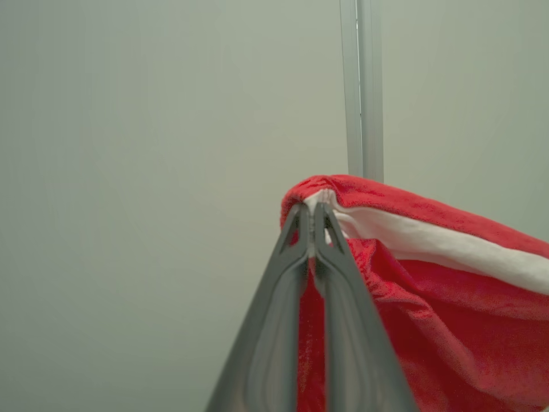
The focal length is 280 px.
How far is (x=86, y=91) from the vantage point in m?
0.385

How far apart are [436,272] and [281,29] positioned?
1.441 ft

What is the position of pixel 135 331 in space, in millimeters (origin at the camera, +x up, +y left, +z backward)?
(-197, 217, -454)

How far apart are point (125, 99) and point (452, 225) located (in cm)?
43.2

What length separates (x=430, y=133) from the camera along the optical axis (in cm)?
51.9

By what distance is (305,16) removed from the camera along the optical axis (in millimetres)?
431

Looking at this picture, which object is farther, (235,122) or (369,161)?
(369,161)

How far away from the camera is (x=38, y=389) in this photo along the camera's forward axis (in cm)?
43.7

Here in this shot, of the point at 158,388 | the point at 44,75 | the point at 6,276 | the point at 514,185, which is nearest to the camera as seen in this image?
the point at 44,75

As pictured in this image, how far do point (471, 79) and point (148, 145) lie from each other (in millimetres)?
615

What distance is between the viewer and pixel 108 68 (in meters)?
0.386

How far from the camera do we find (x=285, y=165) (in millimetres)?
462

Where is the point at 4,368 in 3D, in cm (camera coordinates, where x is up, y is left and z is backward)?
(-24.0, 39.8, -42.1)

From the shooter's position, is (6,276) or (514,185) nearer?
(6,276)

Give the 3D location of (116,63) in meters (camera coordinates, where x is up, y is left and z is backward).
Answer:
(0.196, 0.218, -0.387)

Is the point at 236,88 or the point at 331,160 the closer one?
the point at 236,88

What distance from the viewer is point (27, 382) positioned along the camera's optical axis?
1.416ft

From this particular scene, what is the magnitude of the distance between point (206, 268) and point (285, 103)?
29.6cm

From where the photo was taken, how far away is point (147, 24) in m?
0.387

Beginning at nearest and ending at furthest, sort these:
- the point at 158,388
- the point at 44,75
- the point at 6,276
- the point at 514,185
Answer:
the point at 44,75, the point at 6,276, the point at 158,388, the point at 514,185

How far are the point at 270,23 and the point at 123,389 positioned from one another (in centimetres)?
63.1

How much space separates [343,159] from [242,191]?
187mm

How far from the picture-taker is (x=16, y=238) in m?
0.397
